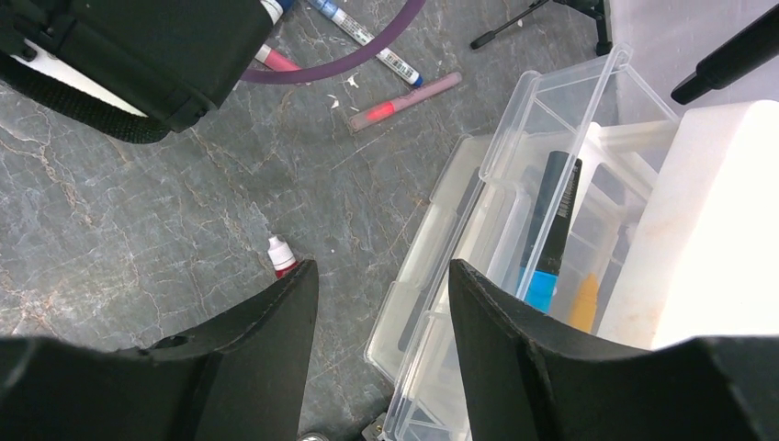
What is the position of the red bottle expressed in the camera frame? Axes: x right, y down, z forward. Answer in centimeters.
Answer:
(-8.2, 2.3, 30.3)
